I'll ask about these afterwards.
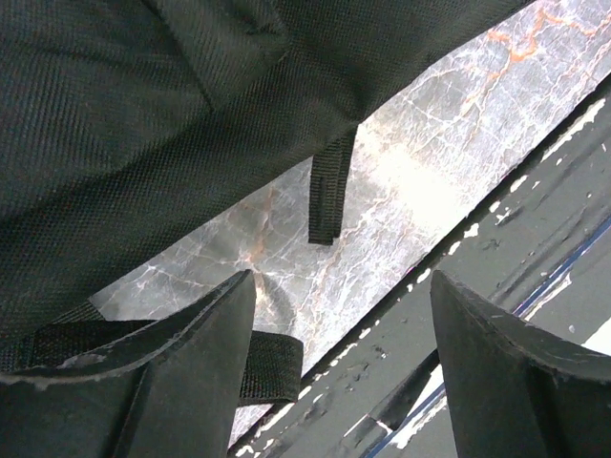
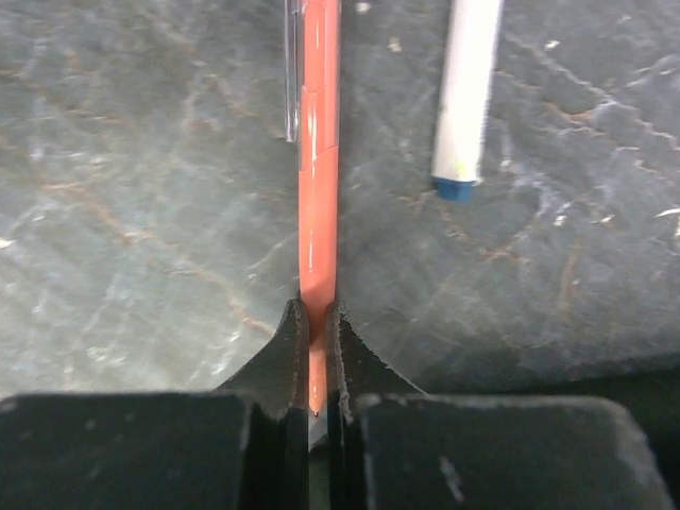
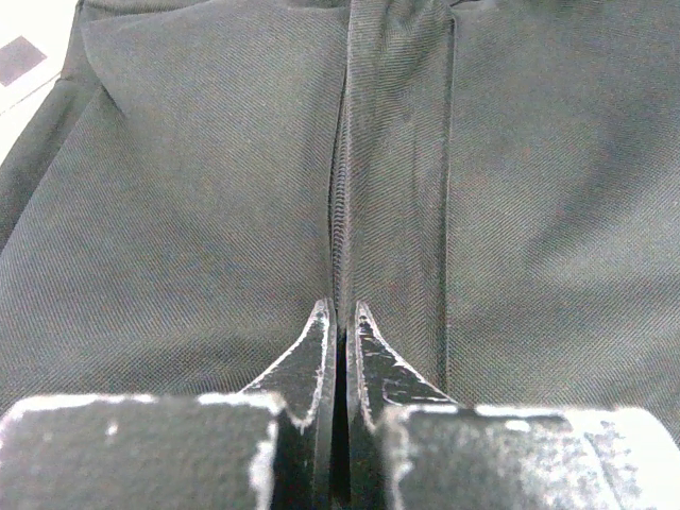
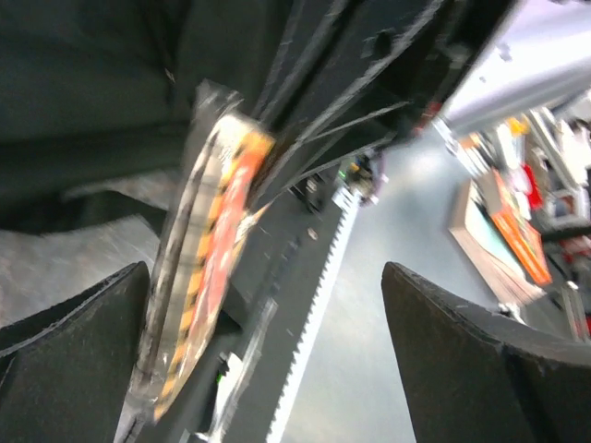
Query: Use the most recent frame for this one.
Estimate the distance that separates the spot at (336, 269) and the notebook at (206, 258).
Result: roughly 33.8 cm
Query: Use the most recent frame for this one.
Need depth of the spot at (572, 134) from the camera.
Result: roughly 122.9 cm
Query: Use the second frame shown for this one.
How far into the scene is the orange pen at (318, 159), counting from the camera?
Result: roughly 12.7 cm
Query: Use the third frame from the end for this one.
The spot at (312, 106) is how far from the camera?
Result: roughly 12.3 cm
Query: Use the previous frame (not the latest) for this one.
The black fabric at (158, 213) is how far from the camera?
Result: roughly 20.6 cm
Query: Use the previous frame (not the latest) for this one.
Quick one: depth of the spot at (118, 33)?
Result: roughly 24.7 cm
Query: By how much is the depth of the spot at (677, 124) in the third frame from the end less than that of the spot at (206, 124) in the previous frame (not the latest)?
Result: 7.2 cm
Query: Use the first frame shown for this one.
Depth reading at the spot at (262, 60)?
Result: roughly 13.7 cm
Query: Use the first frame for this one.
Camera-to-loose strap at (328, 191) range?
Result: roughly 17.9 cm
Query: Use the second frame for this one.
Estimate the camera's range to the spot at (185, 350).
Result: roughly 15.8 cm
